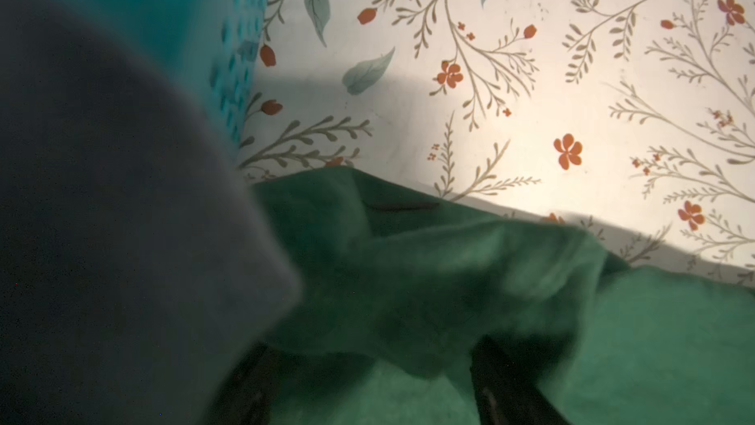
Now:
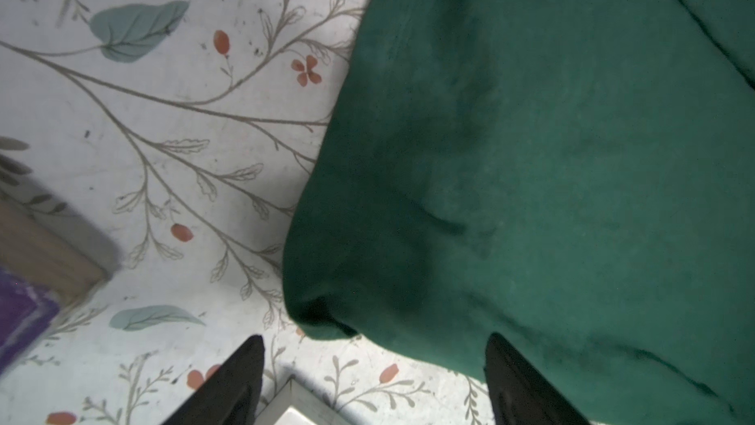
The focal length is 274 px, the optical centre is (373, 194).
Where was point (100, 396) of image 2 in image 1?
out of view
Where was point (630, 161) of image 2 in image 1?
out of view
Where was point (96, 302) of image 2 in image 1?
out of view
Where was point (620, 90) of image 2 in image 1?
out of view
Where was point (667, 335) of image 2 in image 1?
out of view
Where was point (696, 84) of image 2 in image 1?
out of view
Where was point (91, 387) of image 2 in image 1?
out of view
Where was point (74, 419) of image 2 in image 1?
out of view
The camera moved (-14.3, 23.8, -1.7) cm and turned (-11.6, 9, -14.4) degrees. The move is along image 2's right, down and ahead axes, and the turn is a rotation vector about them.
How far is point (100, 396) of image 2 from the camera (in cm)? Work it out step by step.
In image 1: out of view, so can't triangulate
Estimated depth ≈ 10.7 cm
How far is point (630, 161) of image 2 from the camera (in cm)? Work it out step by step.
In image 1: out of view, so can't triangulate
Estimated depth ≈ 16.2 cm
